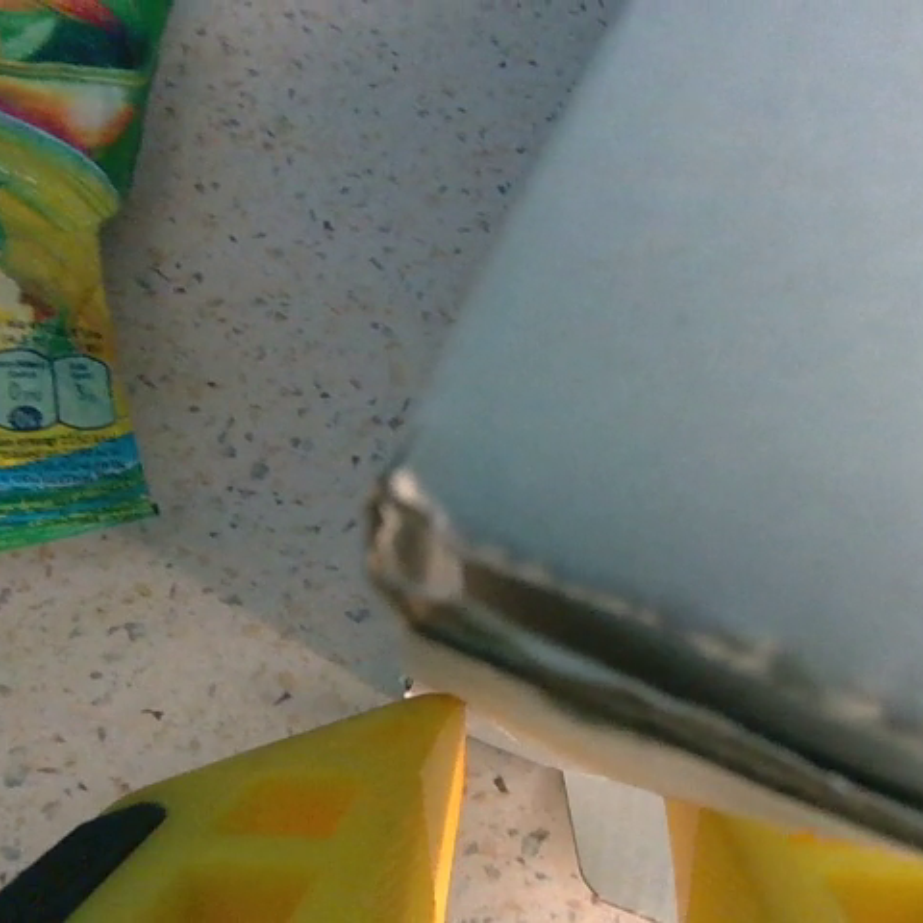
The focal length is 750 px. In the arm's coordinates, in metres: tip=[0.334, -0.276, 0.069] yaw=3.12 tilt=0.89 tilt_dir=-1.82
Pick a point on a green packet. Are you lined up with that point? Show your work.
Green packet: at (41, 77)
Spot straight below the gripper: (484, 743)
Gap right in the image ≈ -0.088 m
Gap up in the image ≈ 0.104 m
Image right, in the arm's axes = (cos(yaw), sin(yaw)) = (cos(3.12), sin(3.12)) = (-1.000, 0.022)
Image up, in the arm's axes = (-sin(yaw), cos(yaw)) = (-0.022, -1.000)
Move = gap right × image right + gap up × image up = -0.088 × (-1.000, 0.022) + 0.104 × (-0.022, -1.000) = (0.086, -0.106) m
Target = tip + move = (0.334, -0.276) + (0.086, -0.106) = (0.420, -0.382) m
Length of the move = √(0.086² + (-0.106)²) = 0.136 m
Lined up (within 0.02 m)? 0.136 ≥ 0.02, so no
